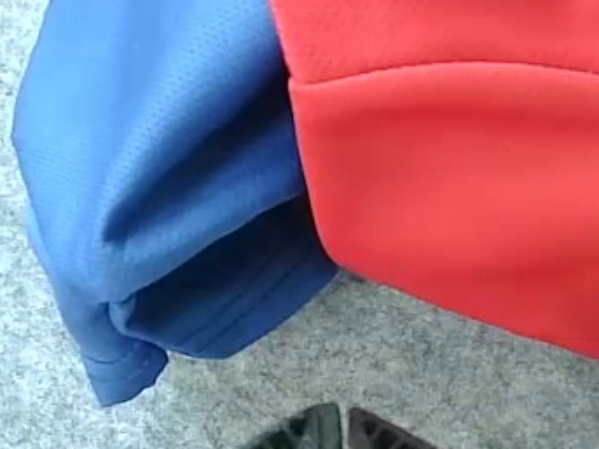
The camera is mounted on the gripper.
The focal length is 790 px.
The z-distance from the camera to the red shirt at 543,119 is 14.5 cm.
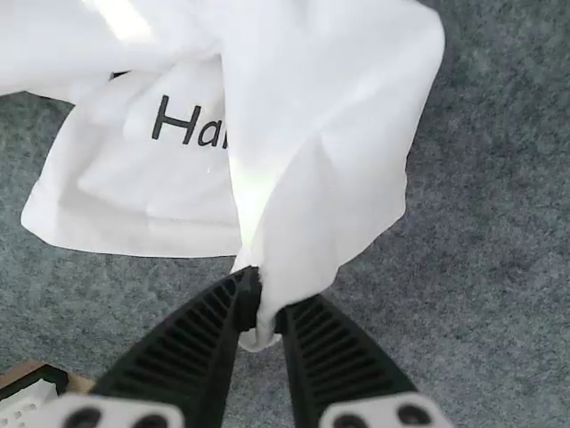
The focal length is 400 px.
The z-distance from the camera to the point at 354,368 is 9.0 cm.
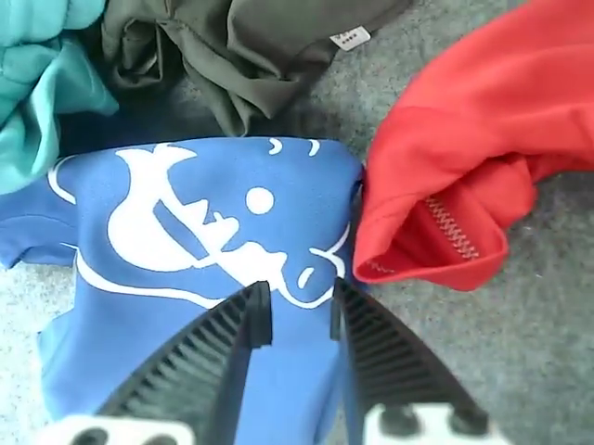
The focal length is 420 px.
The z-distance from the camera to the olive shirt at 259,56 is 17.5 cm.
